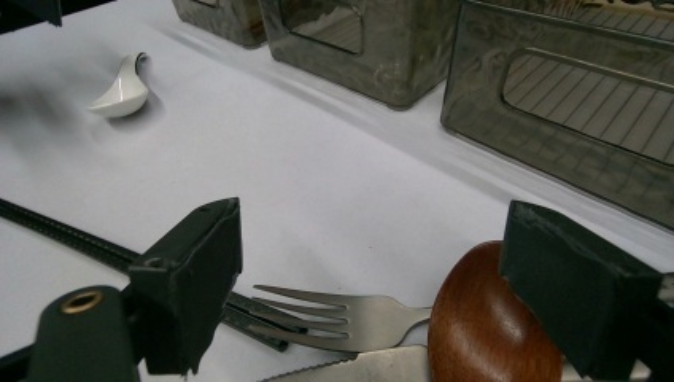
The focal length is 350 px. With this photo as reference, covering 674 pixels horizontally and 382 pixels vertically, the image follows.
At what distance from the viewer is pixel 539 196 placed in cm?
17.8

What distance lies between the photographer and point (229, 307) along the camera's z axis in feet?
0.492

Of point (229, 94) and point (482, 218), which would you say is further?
point (229, 94)

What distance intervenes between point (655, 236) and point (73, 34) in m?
0.563

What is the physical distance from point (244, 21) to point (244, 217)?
21.2 centimetres

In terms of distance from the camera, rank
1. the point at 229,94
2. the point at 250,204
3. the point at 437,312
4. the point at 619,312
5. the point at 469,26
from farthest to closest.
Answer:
the point at 229,94, the point at 250,204, the point at 469,26, the point at 437,312, the point at 619,312

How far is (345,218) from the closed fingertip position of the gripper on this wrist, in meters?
0.068

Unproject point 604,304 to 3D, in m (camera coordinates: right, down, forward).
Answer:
(0.048, 0.020, 0.061)

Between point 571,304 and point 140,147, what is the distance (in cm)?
25.9

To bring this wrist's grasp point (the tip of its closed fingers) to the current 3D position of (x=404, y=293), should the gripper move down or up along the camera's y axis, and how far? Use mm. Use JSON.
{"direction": "down", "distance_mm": 38}

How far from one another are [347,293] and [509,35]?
0.138 metres

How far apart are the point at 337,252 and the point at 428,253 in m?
0.043

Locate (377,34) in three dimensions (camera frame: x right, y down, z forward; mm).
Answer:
(25, -96, 212)

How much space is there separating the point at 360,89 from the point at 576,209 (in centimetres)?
15.4

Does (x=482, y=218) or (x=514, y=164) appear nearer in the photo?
(x=482, y=218)

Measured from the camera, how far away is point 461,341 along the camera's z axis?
0.375 ft

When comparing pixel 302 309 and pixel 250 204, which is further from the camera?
pixel 250 204

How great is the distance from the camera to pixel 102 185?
0.218 m

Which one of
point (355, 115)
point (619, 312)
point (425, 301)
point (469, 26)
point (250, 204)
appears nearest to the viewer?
point (619, 312)

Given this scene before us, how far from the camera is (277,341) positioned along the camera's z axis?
13.8 cm

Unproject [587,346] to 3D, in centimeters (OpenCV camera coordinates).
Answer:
(4.7, 2.9, 6.5)

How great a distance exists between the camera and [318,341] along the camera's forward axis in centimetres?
13.6

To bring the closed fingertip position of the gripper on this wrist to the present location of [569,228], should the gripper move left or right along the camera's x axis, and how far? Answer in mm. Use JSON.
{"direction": "right", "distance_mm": 41}

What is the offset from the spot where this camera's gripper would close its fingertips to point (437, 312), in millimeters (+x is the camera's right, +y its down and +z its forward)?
(28, 37, 11)

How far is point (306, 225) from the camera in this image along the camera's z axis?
0.180 meters

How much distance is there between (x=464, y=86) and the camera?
189 mm

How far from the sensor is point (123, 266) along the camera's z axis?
0.553 ft
